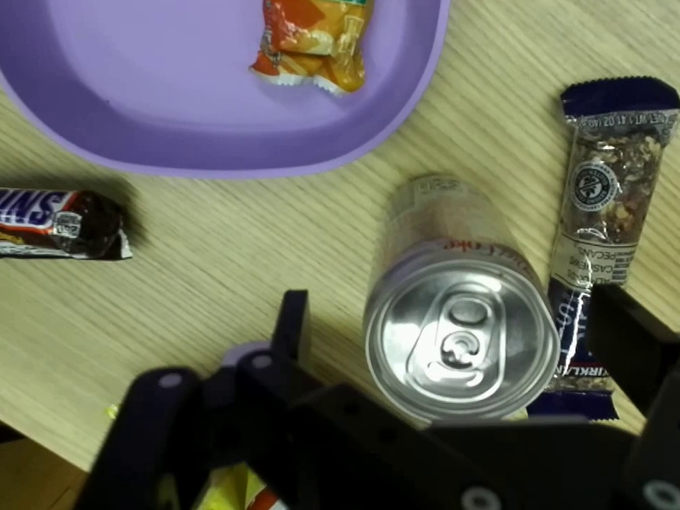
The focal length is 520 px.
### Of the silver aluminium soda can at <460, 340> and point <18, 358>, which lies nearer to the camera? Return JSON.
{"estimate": "silver aluminium soda can at <460, 340>"}

